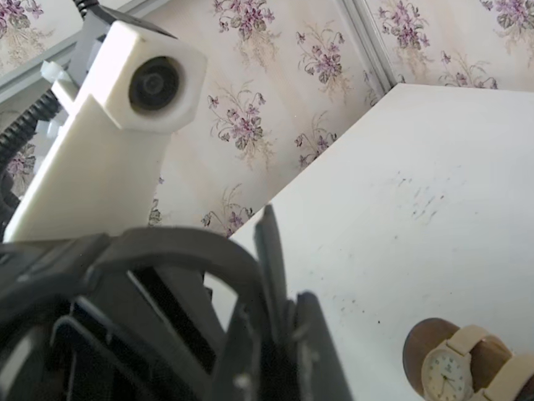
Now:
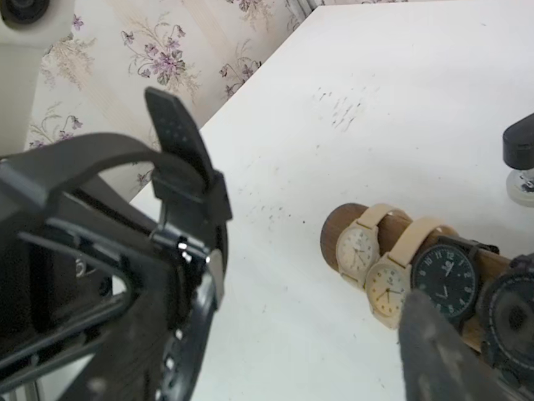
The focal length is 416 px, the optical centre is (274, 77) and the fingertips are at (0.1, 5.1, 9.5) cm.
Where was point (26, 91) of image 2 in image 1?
[148, 173]
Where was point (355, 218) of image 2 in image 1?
[444, 339]
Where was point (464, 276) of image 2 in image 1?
out of view
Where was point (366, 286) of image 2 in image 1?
out of view
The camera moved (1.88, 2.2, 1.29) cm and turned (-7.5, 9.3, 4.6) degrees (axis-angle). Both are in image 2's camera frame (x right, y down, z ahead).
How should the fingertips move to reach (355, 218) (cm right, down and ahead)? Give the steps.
Same point in image 1: (444, 339)
Lens distortion: small, but non-square pixels can throw off triangulation
Estimated depth ≈ 30.4 cm
Right of the camera ≈ 5.9 cm
Down from the camera ≈ 9.6 cm
Offset = (right, down, depth) − fingertips = (5.9, 9.6, 30.4) − (0.1, 5.1, 9.5) = (5.8, 4.5, 20.9) cm
If I closed now, would that point be between the fingertips? no
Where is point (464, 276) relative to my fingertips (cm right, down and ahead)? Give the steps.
Same point in image 1: out of view, so can't triangulate
Estimated depth ≈ 24.0 cm
Right of the camera ≈ 10.9 cm
Down from the camera ≈ 10.7 cm
Offset = (right, down, depth) − fingertips = (10.9, 10.7, 24.0) − (0.1, 5.1, 9.5) = (10.8, 5.6, 14.5) cm
If I closed now, would that point be between the fingertips? no
